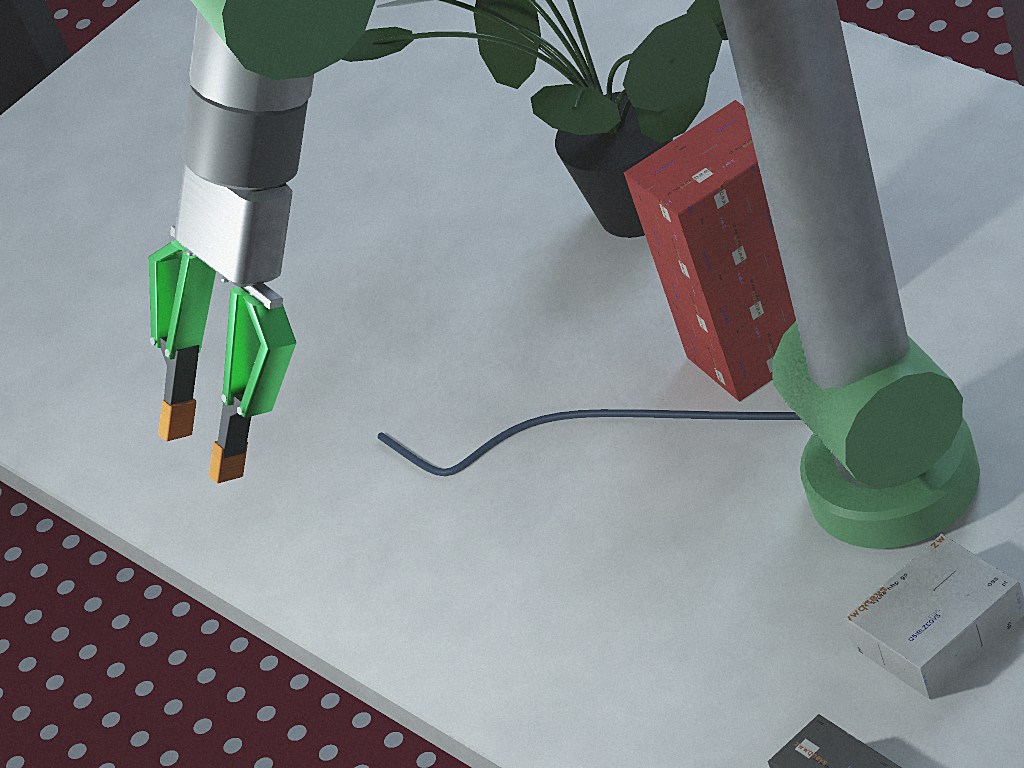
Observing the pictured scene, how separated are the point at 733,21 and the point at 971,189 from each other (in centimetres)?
52.0

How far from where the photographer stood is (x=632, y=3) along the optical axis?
2.660 m

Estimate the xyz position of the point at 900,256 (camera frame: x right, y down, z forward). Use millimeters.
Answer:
(277, -91, 2362)

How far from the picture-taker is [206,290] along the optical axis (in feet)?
6.237

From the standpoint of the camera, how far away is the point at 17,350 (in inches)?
101.01

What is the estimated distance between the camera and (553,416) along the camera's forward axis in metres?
2.337

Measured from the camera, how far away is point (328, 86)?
2695mm

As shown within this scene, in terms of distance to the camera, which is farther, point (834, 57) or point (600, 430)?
point (600, 430)

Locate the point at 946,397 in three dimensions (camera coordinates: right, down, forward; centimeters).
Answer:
(27.6, 0.9, 210.8)

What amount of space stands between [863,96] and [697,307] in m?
0.320

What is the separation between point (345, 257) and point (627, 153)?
0.849 ft

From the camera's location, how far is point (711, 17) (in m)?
2.411

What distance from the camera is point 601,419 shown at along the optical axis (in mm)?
2329

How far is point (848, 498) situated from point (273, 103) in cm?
55.6

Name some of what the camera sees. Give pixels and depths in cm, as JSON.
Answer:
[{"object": "box", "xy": [935, 615], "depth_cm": 207.4}]

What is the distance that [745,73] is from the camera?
1943 millimetres

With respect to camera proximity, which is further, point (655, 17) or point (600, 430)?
point (655, 17)

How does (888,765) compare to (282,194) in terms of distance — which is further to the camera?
(888,765)
